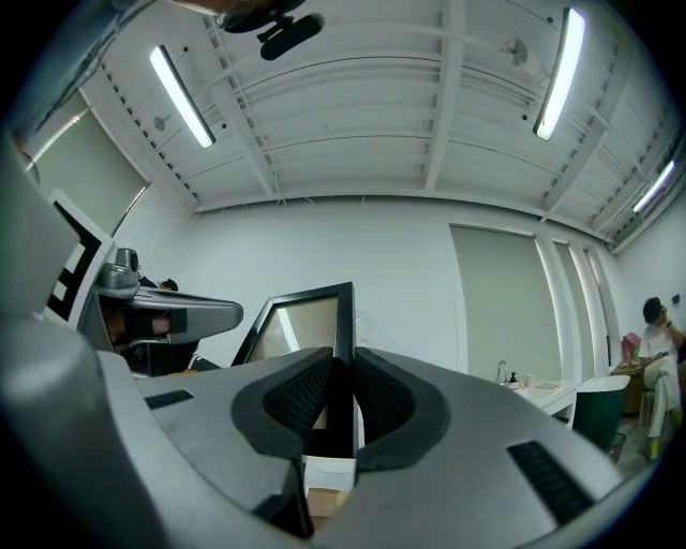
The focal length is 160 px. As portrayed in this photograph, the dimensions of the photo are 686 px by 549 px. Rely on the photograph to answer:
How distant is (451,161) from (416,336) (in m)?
1.824

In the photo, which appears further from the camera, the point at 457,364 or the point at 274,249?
the point at 274,249

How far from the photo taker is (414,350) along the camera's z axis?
1.118 m

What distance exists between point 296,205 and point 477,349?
2.560 metres

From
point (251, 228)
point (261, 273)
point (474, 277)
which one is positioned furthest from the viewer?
point (251, 228)

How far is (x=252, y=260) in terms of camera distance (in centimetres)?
176.0

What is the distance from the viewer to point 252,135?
4.577 ft

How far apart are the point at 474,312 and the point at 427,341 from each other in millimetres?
544

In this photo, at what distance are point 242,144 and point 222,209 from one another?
62.13 inches

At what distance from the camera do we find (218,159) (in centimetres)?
166.9

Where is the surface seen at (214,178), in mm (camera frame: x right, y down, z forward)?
(-2033, -1440, 1972)

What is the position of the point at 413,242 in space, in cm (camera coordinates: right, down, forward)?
(69.8, -26.9, 155.0)

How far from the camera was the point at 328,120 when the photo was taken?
127.1 centimetres

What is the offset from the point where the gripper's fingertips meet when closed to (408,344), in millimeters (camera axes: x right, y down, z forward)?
(511, 528, 1036)

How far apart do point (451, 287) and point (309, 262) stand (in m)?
1.371

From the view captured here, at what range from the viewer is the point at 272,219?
2031mm

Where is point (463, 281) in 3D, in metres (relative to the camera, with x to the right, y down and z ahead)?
(1.133, 0.112, 1.334)

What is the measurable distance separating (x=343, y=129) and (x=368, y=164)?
48.1 cm

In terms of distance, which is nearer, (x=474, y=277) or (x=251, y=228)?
(x=474, y=277)

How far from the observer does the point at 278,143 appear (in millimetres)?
1515

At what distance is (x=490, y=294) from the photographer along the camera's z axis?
1244mm

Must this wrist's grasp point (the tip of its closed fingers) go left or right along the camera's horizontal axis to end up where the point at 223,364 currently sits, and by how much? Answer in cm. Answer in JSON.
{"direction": "left", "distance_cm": 117.2}

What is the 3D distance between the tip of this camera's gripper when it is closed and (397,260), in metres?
1.482

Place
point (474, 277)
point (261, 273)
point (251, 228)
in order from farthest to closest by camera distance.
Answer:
point (251, 228) > point (261, 273) > point (474, 277)

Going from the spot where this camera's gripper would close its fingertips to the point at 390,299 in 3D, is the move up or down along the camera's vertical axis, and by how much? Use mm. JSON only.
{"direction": "down", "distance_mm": 201}

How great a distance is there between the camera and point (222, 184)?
209.2 cm

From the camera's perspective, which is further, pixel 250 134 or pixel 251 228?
pixel 251 228
